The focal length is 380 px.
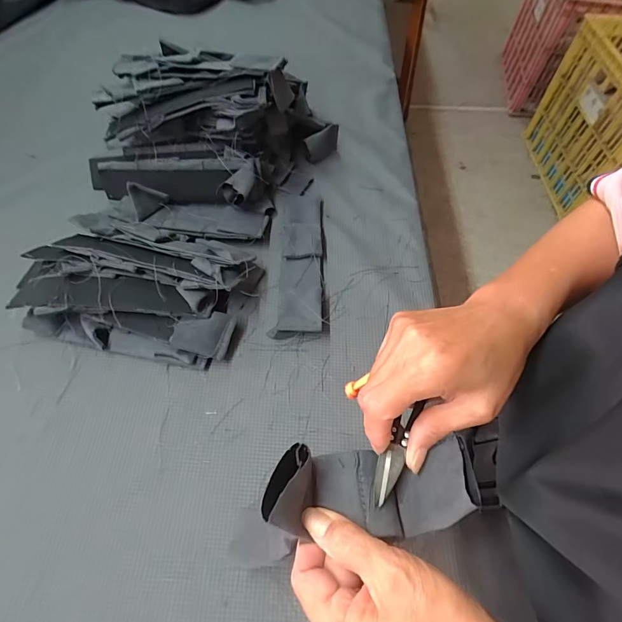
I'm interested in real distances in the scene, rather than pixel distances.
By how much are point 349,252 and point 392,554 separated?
0.329 meters

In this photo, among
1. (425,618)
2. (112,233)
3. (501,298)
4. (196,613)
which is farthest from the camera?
(112,233)

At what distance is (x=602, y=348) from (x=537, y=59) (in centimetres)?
203.4

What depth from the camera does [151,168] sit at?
1.532 feet

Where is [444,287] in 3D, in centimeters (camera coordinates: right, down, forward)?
(50.5, -9.0, 142.3)

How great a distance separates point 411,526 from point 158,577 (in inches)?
8.12

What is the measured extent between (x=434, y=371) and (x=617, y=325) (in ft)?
0.326

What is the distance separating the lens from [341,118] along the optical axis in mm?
562

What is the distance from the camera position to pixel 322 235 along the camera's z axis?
45.9 cm

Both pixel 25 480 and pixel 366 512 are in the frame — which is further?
pixel 25 480

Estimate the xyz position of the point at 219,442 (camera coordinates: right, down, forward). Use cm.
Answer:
(-8.2, 11.8, 33.7)

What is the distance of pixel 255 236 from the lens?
0.442 m

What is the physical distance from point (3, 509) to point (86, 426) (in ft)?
0.273

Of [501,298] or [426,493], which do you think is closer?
[426,493]

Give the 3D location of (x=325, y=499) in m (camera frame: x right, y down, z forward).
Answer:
(0.009, 0.109, 0.216)

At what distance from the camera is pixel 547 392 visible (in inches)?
9.09

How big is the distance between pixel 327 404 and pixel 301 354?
5.9 centimetres

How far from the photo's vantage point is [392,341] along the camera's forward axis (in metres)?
0.225

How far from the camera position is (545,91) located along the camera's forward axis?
1.650 m

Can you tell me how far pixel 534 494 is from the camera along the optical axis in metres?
0.194

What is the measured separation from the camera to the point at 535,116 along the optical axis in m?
1.724

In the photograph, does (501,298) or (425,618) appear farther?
(501,298)

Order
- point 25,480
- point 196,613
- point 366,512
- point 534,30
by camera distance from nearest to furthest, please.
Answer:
1. point 366,512
2. point 196,613
3. point 25,480
4. point 534,30
